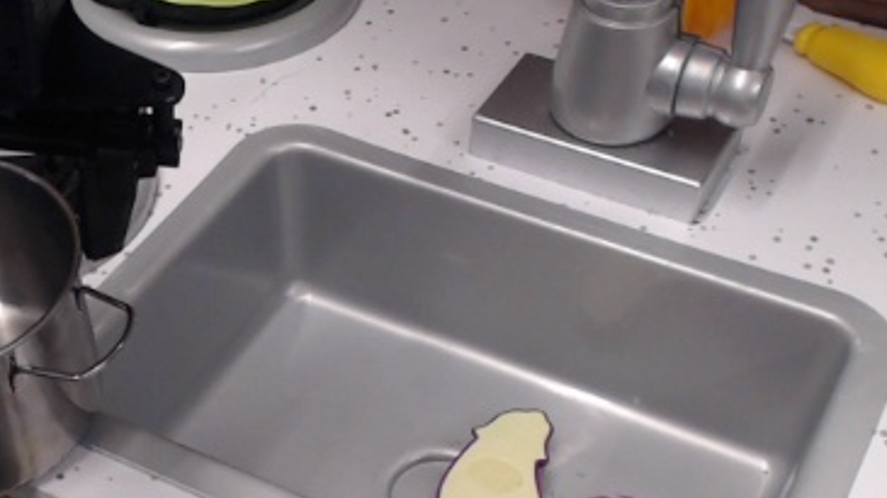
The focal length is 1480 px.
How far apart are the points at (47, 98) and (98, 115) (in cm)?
2.4
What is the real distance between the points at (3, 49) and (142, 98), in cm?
3.9
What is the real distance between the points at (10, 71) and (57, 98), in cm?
1.5
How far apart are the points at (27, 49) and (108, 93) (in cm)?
2.7
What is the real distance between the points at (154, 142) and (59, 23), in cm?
4.2
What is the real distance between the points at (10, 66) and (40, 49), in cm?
0.9
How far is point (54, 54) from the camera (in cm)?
41.1
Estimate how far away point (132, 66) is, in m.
0.409
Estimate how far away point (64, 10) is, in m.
0.420
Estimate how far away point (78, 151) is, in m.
0.426
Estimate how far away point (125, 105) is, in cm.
40.5
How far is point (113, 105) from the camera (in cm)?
40.5
